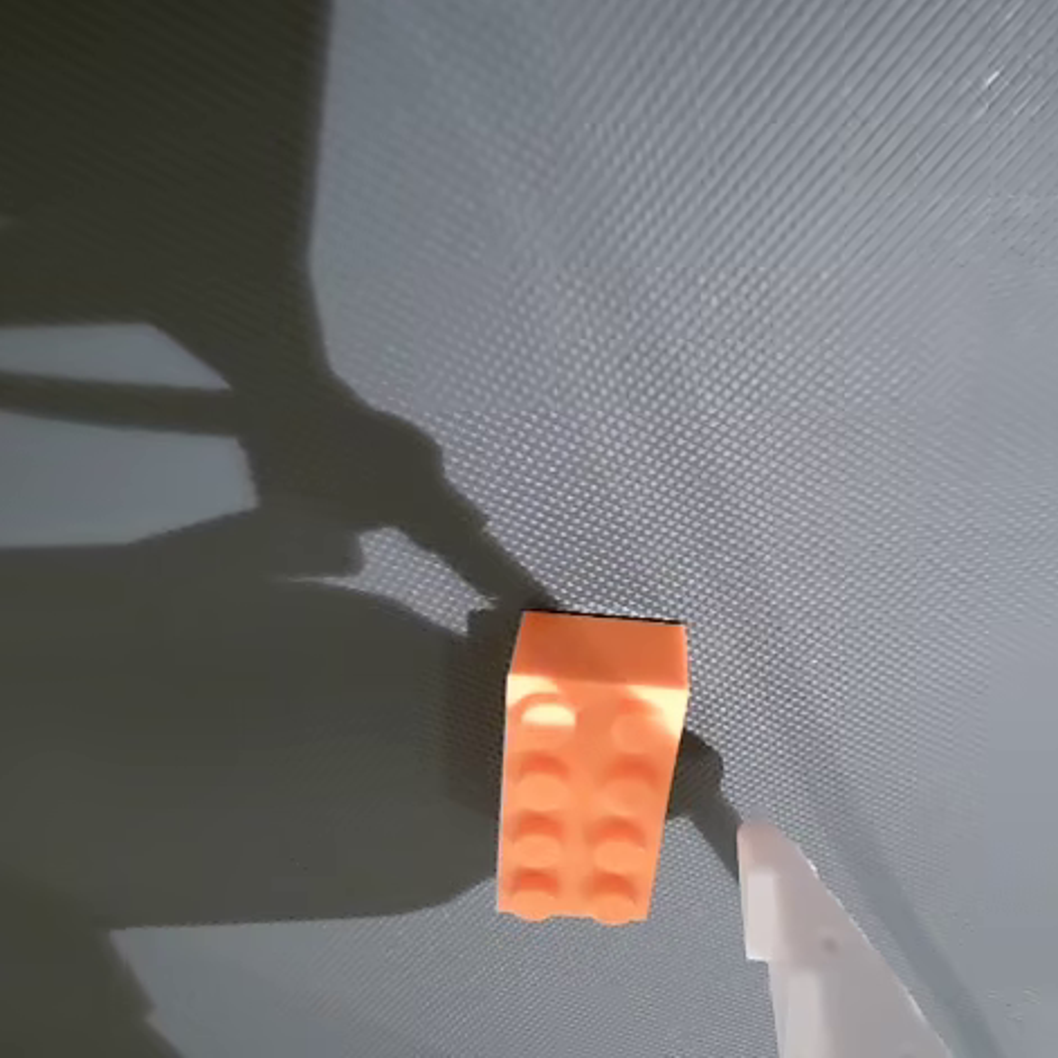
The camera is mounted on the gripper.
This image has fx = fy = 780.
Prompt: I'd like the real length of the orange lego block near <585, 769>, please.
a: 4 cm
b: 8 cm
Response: a

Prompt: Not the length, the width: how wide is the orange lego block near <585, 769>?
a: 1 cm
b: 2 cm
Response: b

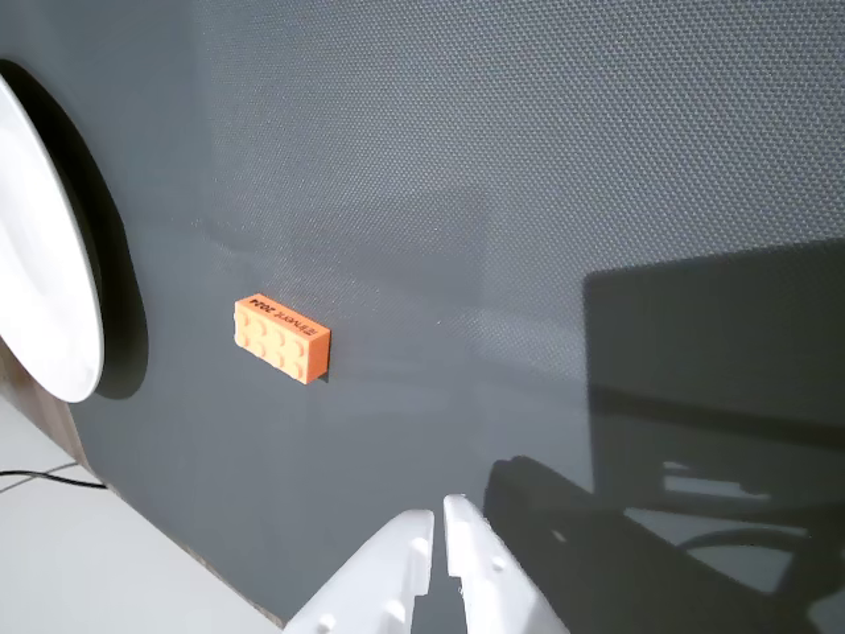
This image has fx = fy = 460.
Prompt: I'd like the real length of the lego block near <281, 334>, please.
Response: 4 cm.

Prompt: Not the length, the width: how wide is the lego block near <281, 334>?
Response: 2 cm.

